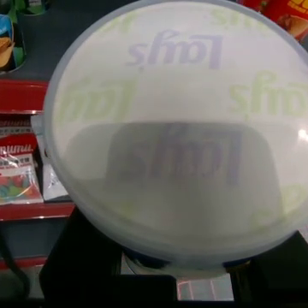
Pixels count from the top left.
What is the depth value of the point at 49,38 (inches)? 14.2 in.
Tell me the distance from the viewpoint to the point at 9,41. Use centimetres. 28.7 cm.
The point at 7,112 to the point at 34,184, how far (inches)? 14.3 in.
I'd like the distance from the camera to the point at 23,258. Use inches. 37.0 in.
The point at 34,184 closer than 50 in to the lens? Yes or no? Yes.
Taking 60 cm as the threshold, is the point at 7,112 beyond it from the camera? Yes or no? No.
